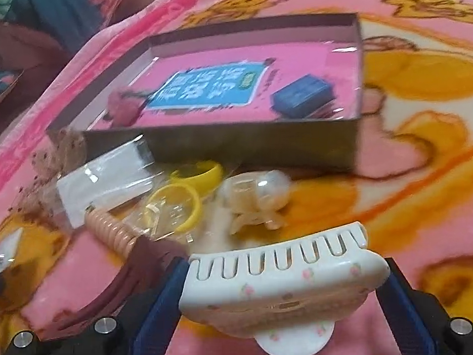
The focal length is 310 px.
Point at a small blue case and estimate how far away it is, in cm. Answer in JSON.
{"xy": [304, 97], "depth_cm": 22.5}
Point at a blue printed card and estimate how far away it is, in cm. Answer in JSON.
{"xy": [210, 87], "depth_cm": 30.6}
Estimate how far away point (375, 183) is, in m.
0.20
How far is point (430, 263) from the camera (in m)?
0.15
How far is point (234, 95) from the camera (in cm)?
28.8
